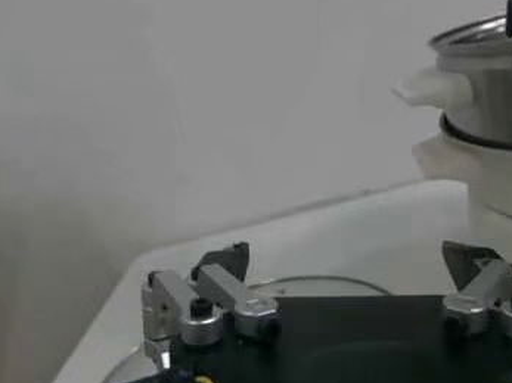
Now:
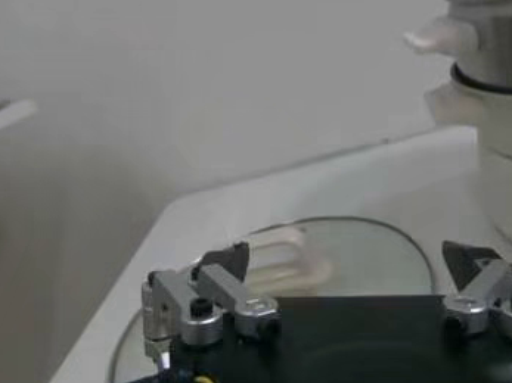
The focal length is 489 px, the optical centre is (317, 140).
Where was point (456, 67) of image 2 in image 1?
[446, 119]
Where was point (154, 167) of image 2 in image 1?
[120, 219]
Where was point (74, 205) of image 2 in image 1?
[30, 261]
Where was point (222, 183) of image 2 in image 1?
[193, 236]
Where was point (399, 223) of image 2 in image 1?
[385, 282]
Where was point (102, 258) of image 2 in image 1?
[58, 319]
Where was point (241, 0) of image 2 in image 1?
[218, 47]
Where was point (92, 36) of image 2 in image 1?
[59, 80]
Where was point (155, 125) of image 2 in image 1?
[123, 175]
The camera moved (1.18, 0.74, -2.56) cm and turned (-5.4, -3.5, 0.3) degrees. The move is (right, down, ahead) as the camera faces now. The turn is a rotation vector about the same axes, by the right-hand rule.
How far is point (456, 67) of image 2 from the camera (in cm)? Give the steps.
Same point in image 1: (446, 119)
Lens distortion: small
Without the rotation = (446, 119) rotated by (5.4, 3.5, -0.3) degrees = (480, 71)
Parallax in x = 480 - 456 = 24 px
Pixels from centre = 480 - 317 = 163 px
Depth = (focal length * move right - pixels from centre * move ahead) / parallax = (489 * 1.18 - 163 * (-2.56)) / 24 = (577.02 - (-417.28)) / 24 = 994.3 / 24 = 41.4 cm
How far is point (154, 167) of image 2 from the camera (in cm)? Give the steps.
Same point in image 1: (120, 219)
Lens distortion: small
Without the rotation = (120, 219) rotated by (5.4, 3.5, -0.3) degrees = (156, 172)
Parallax in y = 172 - 167 = 5 px, too small to triangulate
Depth by eye ~ 76.5 cm
